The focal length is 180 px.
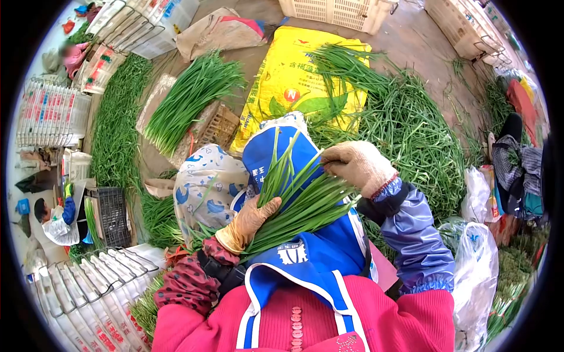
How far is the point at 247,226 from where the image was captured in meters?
0.317

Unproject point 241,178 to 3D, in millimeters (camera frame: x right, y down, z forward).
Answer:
(-116, -6, 527)

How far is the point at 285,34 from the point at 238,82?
0.494 metres

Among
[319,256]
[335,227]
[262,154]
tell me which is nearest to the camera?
[319,256]

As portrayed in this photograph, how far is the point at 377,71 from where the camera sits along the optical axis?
0.731m

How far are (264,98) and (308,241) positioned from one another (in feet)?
2.401

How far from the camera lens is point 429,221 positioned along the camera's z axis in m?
0.223

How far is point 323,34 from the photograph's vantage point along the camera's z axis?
2.450 ft

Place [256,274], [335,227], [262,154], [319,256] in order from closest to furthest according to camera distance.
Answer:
[256,274] < [319,256] < [335,227] < [262,154]

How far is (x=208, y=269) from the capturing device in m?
0.289

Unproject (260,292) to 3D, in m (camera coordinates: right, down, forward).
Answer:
(-0.025, 0.135, 0.185)

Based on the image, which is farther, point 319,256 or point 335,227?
point 335,227

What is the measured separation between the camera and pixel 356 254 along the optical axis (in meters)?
0.324

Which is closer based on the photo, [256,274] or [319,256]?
[256,274]

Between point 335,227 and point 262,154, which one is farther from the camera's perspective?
point 262,154

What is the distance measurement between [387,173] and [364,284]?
0.181 meters

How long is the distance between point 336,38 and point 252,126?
0.697 metres

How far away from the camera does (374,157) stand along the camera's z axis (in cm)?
27.6

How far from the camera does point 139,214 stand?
0.959 meters

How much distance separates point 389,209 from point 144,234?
138.2cm

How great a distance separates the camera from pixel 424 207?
23.7cm

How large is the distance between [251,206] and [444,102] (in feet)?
4.146

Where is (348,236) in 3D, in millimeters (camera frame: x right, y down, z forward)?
(147, 123, 361)
